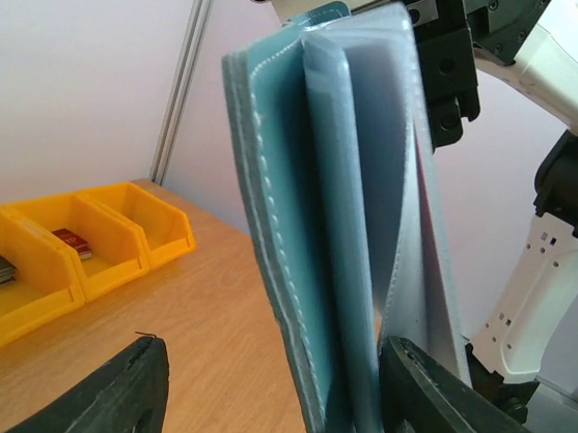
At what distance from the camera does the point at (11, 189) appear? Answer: approx. 665 mm
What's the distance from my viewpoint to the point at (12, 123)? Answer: approx. 615 mm
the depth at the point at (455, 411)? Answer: approx. 63 mm
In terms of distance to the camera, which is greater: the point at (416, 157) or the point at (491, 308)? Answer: the point at (491, 308)
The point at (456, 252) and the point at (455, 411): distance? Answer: approx. 794 mm
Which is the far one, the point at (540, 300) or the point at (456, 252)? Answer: the point at (456, 252)
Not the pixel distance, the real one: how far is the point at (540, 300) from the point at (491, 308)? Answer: approx. 396 mm
